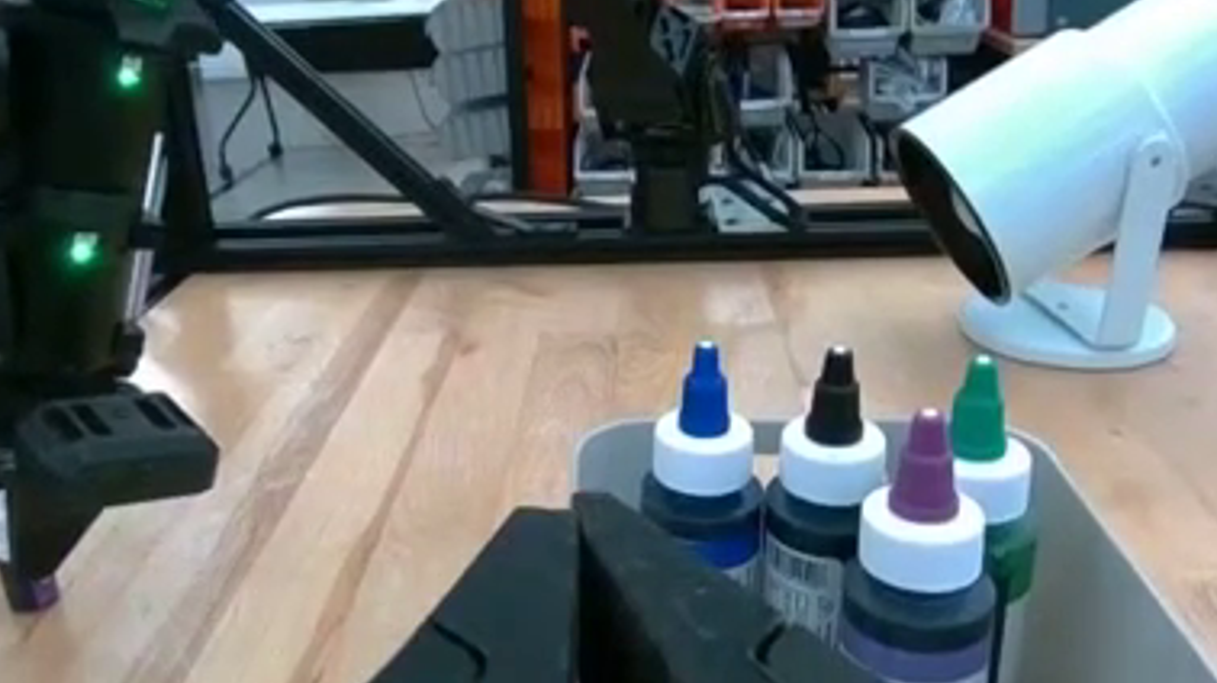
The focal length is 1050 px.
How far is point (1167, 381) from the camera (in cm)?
50.8
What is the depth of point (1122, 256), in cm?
50.1
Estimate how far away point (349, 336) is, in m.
0.654
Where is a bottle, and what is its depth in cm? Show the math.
Location: (919, 587)
Edges: (859, 560), (984, 573)
Size in pixels = √((984 − 859)² + (573 − 560)²) = 126 px
Real size ≈ 2.7 cm
Distance = focal length × real size / size in pixels = 1050 × 2.7 / 126 = 22.5 cm
